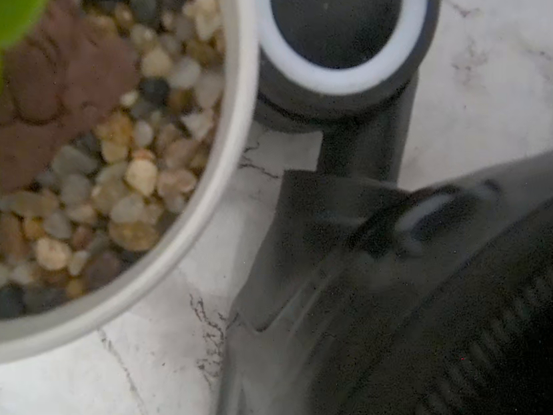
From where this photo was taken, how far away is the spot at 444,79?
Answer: It's 18.0 cm away.
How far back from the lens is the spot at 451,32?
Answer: The camera is 17.9 cm from the spot at 451,32.
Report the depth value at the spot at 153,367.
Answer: 15.6 cm, roughly.
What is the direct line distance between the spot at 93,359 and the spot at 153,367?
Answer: approx 2.1 cm
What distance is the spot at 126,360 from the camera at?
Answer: I'd say 15.3 cm.
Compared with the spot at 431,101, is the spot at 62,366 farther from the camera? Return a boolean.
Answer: False
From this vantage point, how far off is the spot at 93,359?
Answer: Depth: 15.0 cm.
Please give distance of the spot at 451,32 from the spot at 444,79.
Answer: That's roughly 1.6 cm.
